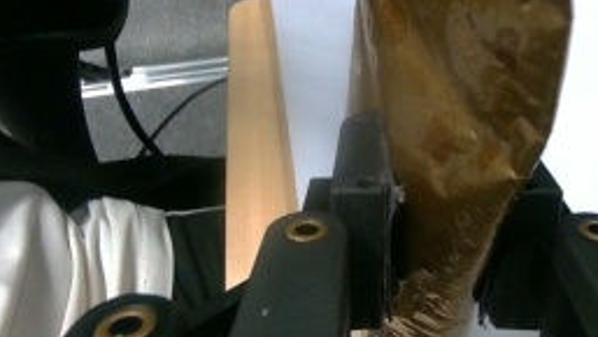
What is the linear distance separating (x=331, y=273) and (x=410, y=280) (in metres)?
0.028

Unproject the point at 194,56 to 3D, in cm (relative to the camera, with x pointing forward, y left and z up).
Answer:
(152.5, 30.0, 33.0)

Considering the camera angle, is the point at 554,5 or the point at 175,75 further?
the point at 175,75

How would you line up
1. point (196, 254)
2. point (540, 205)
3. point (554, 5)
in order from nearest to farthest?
point (554, 5) → point (540, 205) → point (196, 254)

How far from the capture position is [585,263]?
0.061 m

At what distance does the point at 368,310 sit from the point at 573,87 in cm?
38.3

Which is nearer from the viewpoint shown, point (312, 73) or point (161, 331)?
point (161, 331)

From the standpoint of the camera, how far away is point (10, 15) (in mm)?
438

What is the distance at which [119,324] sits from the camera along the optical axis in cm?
6.1

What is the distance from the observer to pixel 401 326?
9.7 cm

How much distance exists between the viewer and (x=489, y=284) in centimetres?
7.9

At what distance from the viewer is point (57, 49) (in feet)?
1.457

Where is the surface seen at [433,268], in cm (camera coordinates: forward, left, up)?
(7.8, -2.1, -1.6)

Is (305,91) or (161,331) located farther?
(305,91)

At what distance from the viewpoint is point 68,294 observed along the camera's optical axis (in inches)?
14.23

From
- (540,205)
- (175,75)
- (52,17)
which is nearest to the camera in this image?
(540,205)

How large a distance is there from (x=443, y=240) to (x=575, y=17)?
46.2 cm

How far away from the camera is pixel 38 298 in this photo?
0.352 metres

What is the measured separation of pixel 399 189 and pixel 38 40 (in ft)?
1.424

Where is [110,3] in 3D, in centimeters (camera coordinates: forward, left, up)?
(46.8, 16.5, 14.8)

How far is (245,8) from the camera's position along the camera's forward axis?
0.556m

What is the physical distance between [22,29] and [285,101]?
8.68 inches

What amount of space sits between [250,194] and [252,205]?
0.011 meters
